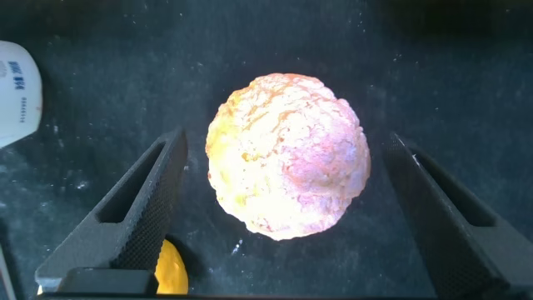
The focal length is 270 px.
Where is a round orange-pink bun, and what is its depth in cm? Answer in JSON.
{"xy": [287, 154], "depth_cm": 9.1}
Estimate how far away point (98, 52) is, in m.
0.14
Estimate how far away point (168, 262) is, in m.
0.15
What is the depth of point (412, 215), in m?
0.10
